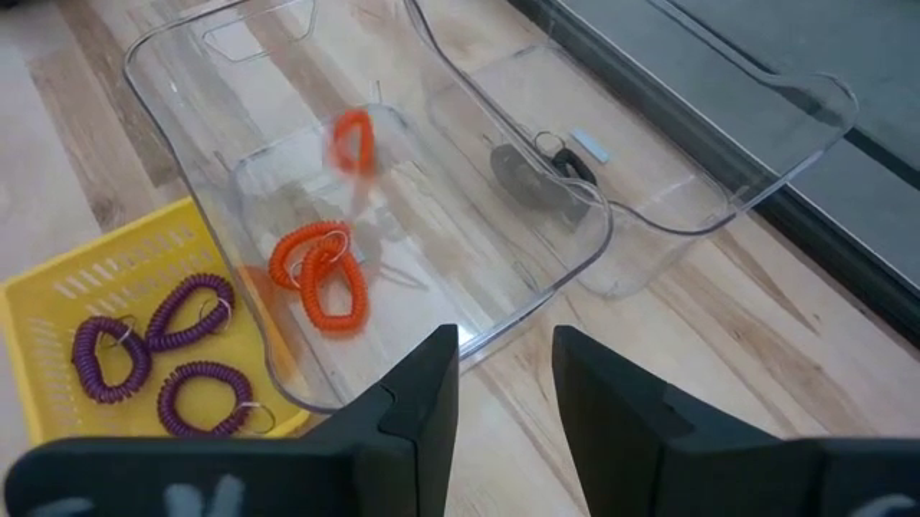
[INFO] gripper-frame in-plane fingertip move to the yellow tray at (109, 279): 22.0 cm to the left; 5.0 cm down
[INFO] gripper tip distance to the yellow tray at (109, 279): 27.5 cm
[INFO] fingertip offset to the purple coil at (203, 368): 16.4 cm to the left; 9.9 cm down; 13.9 cm forward
